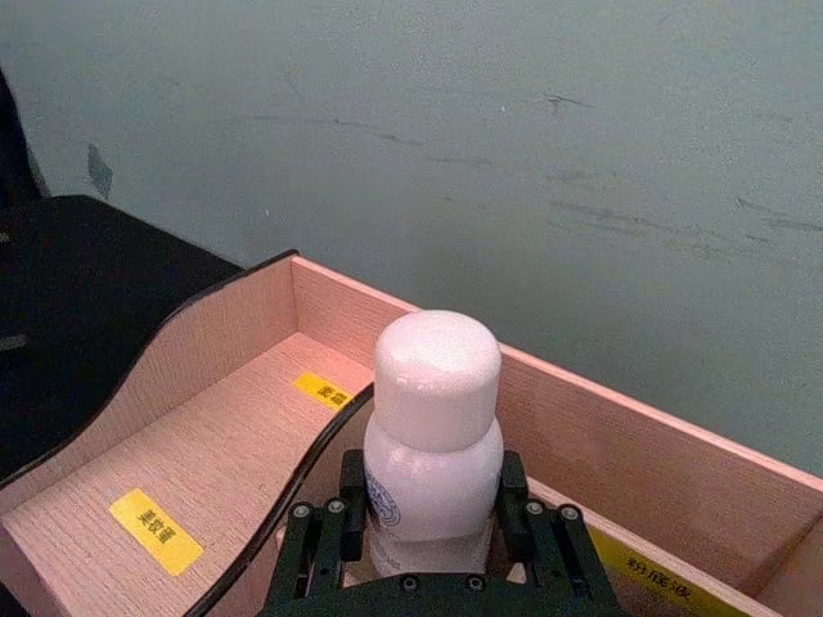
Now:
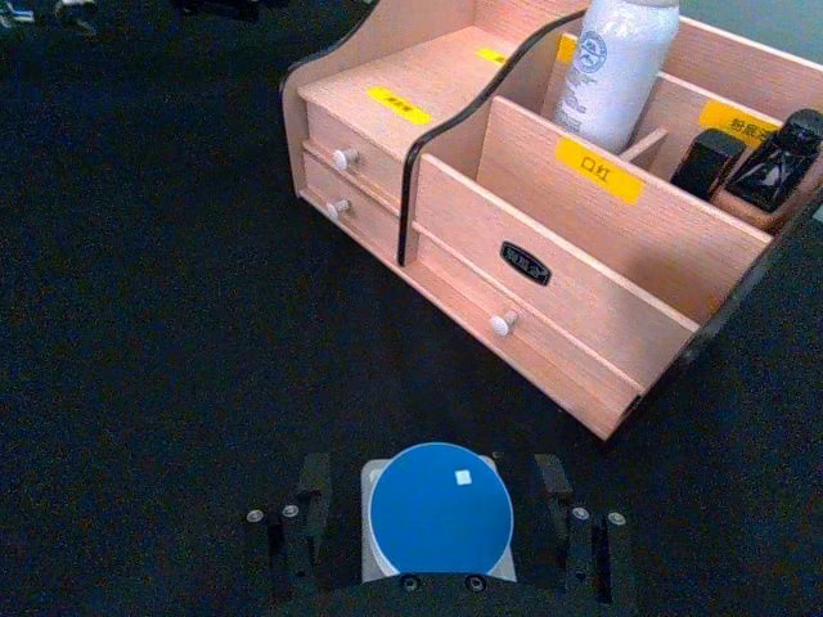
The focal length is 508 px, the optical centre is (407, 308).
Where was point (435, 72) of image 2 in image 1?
[229, 437]
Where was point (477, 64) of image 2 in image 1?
[294, 408]
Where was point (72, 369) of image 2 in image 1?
out of view
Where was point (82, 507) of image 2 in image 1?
out of view
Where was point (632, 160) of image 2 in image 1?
out of view
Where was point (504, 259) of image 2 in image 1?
out of view
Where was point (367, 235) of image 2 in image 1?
out of view
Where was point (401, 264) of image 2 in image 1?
out of view
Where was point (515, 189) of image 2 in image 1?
out of view
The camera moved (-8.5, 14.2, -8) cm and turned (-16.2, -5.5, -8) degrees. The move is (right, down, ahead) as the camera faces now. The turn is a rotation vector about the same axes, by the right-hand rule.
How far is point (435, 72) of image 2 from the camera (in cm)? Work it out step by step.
Match in image 1: (229, 437)
Lens distortion: small
Corrected for the turn = (229, 437) rotated by (16.2, 5.5, 8) degrees = (280, 268)
Disparity in y = 268 − 72 = 196 px
Pixels from centre = 268 − 308 = -40 px
Depth = (focal length × move down − pixels from centre × move ahead) ÷ disparity = (508 × 14.2 − (-40) × (-8)) ÷ 196 = (7213.6 − 320) ÷ 196 = 6893.6 ÷ 196 = 35.2 cm
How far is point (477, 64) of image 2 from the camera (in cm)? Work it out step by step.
Match in image 1: (294, 408)
Lens distortion: small
Corrected for the turn = (294, 408) rotated by (16.2, 5.5, 8) degrees = (343, 250)
Disparity in y = 250 − 64 = 186 px
Pixels from centre = 250 − 308 = -58 px
Depth = (focal length × move down − pixels from centre × move ahead) ÷ disparity = (508 × 14.2 − (-58) × (-8)) ÷ 186 = (7213.6 − 464) ÷ 186 = 6749.6 ÷ 186 = 36.3 cm
